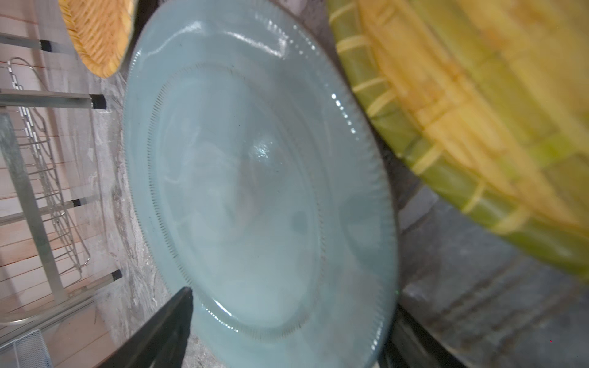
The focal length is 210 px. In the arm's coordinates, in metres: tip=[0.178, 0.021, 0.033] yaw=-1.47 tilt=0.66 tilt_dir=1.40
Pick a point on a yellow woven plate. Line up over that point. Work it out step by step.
Yellow woven plate: at (469, 74)
Where the gripper would land: (302, 278)
Offset right in the image ≈ 0.049 m
Offset up in the image ≈ 0.087 m
Image right, in the arm's axes = (cos(yaw), sin(yaw)) = (cos(-1.47), sin(-1.47)) = (0.101, -0.995)
Image up, in the arm's axes = (-sin(yaw), cos(yaw)) = (0.995, 0.101)
Move = offset right × image right + offset up × image up = 0.049 × (0.101, -0.995) + 0.087 × (0.995, 0.101) = (0.092, -0.040) m
Target = tip + move = (0.178, 0.021) + (0.092, -0.040) = (0.270, -0.019) m
Distance to move = √(0.092² + (-0.040)²) = 0.100 m
Lined up to begin with (within 0.02 m)? 0.100 ≥ 0.02, so no
